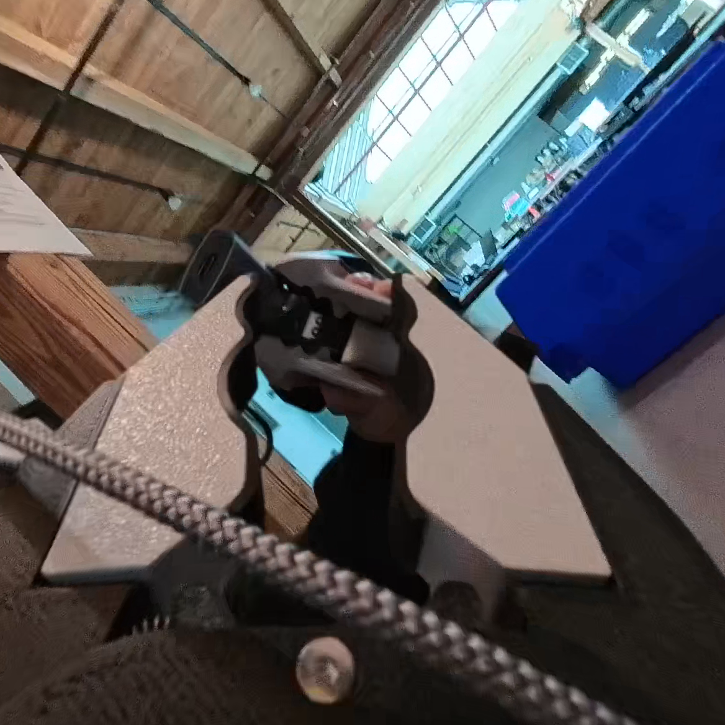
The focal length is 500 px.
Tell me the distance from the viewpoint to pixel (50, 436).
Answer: approx. 0.07 m
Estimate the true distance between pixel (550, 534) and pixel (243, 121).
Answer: approx. 5.24 m
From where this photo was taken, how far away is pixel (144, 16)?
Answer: approx. 2.91 m
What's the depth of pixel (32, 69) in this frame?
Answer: approx. 2.31 m
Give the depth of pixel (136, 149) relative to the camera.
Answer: approx. 3.76 m
